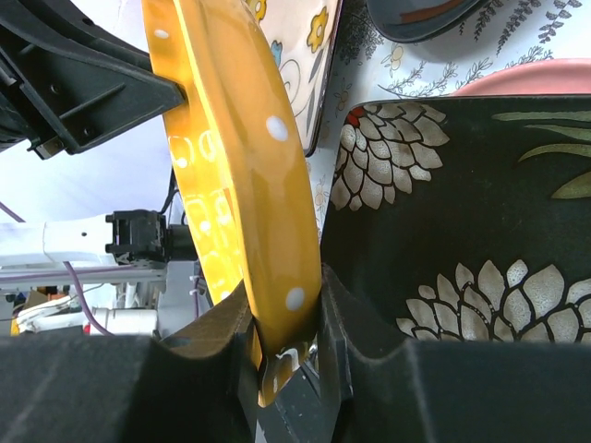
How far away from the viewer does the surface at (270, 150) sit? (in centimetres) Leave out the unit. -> 10.2
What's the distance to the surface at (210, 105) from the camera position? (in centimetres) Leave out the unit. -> 9.3
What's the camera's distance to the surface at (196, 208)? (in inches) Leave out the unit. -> 10.0
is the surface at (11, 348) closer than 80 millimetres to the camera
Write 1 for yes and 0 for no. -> 1
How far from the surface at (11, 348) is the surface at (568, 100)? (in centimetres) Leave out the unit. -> 17.2
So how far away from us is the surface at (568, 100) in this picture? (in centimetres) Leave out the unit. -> 13.3
